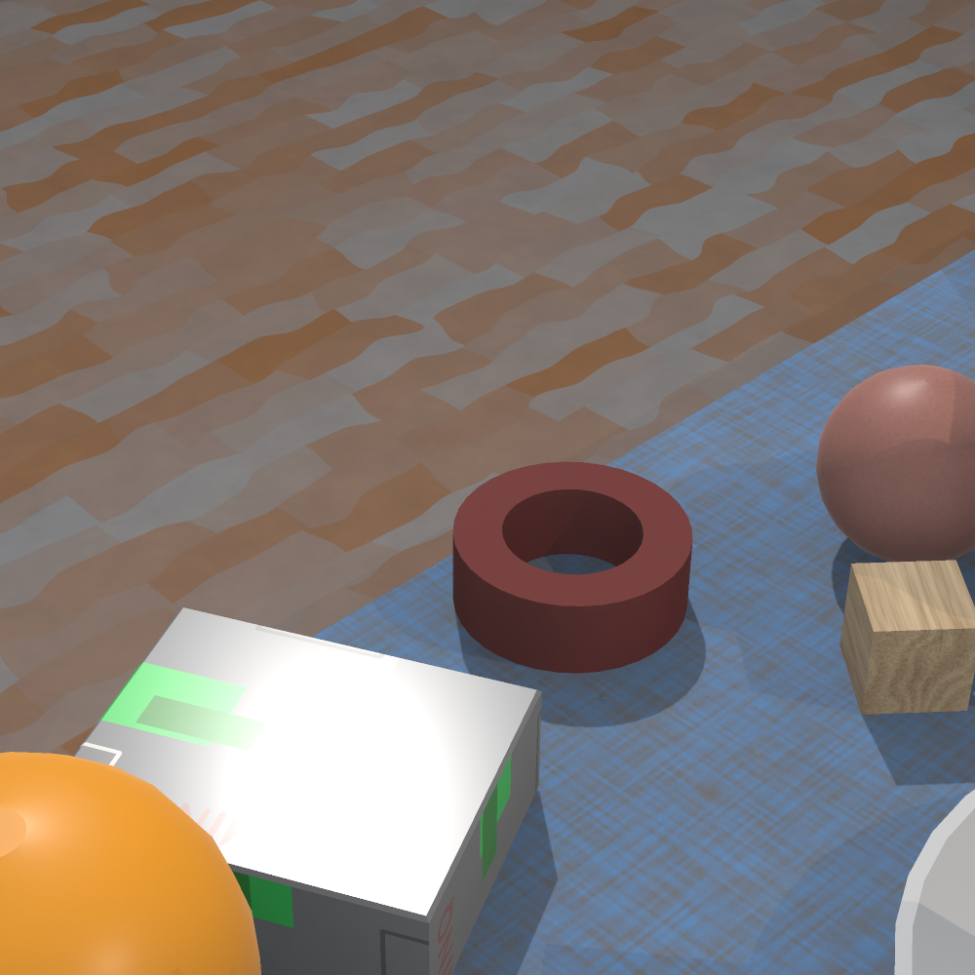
- What is the true 3D distance from the ball seen at [903, 464] to the surface at [228, 338]? A rough figure will do. Answer in a sentence.
- Measured point to point, the ball seen at [903, 464] and the surface at [228, 338] are 1.68 m apart.
- Does the camera see the ball seen at [903, 464] at a greater distance than the box seen at [332, 786]?
- yep
- Give the depth of the cube seen at [909, 637] relative to the camera. A rough figure will do. Answer in a sentence.
- From the viewpoint of this photo, the cube seen at [909, 637] is 0.44 m away.
- Give the depth of the surface at [645, 201] relative to the camera. A rough figure will do. Answer in a sentence.
- The surface at [645, 201] appears at a camera distance of 2.35 m.
- Please tell me the depth of the surface at [280, 621] as seen from the camera. A rough figure will do. Answer in a sentence.
- From the lens, the surface at [280, 621] is about 1.75 m away.
- How far is the surface at [964, 24] from where the picture was taken? A rough figure will do. Answer in a sentence.
- The scene depth at the surface at [964, 24] is 2.75 m.
